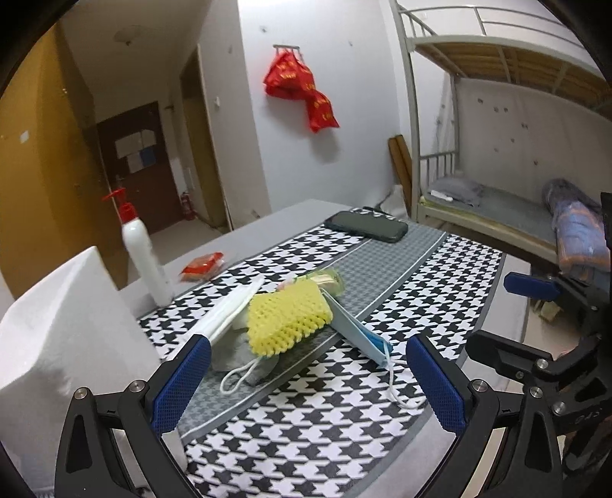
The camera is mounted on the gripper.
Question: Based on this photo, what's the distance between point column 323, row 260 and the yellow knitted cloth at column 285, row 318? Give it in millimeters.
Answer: about 223 millimetres

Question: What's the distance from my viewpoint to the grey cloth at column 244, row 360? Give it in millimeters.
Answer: about 218 millimetres

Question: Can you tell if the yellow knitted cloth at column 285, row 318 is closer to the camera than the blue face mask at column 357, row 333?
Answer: yes

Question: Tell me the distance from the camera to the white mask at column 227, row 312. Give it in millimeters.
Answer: about 232 millimetres

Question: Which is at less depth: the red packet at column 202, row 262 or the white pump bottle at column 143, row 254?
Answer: the white pump bottle

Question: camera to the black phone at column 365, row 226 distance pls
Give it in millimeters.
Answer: about 445 millimetres

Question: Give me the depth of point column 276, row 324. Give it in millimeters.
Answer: about 169 millimetres

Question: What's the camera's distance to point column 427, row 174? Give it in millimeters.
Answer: about 1378 millimetres

